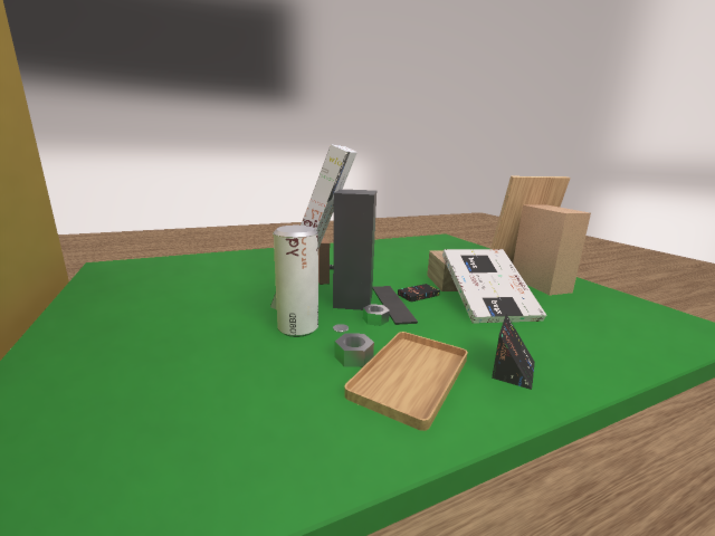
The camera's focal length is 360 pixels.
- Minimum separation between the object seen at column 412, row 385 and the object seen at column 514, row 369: 3.1 cm
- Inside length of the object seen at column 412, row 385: 13.3 cm
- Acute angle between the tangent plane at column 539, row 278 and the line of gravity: 0 degrees
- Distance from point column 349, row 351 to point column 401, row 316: 14.4 cm
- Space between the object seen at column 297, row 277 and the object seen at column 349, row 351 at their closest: 5.2 cm
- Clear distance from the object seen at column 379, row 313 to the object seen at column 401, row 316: 0.6 cm
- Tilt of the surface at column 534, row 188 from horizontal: 80 degrees
